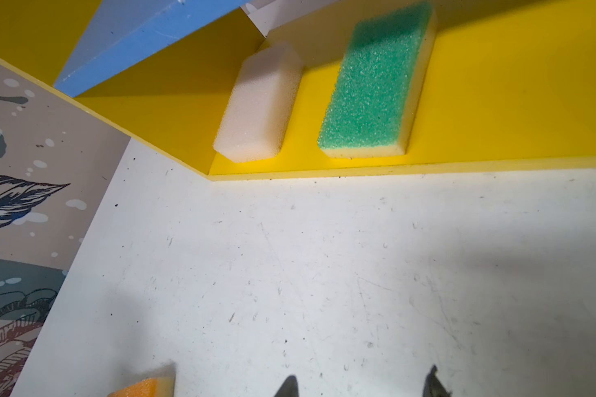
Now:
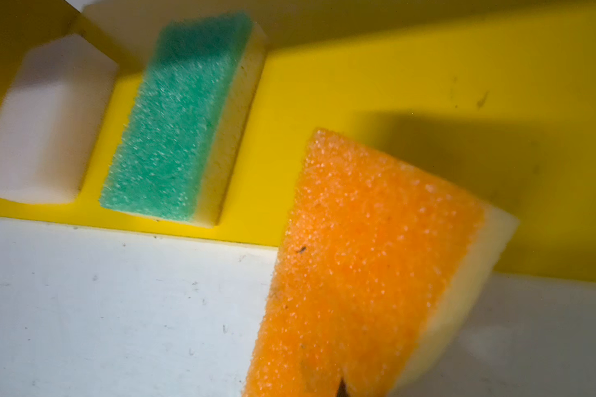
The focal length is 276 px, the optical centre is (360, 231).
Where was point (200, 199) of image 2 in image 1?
[400, 130]
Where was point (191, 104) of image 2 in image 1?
[388, 68]
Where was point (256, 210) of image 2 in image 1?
[441, 136]
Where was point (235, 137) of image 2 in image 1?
[419, 89]
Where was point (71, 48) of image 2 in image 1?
[282, 50]
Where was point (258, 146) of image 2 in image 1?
[436, 93]
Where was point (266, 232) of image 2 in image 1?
[452, 149]
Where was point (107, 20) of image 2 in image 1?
[287, 38]
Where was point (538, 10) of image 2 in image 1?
out of view
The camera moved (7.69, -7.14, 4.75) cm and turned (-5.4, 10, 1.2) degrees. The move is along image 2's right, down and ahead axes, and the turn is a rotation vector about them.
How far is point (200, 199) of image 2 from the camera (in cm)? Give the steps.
Match in image 1: (400, 130)
Lens distortion: small, but non-square pixels can throw off triangulation
Depth by eye ≈ 14.2 cm
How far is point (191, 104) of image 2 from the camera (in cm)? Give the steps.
Match in image 1: (388, 68)
Lens distortion: small, but non-square pixels can throw off triangulation
Depth by eye ≈ 14.9 cm
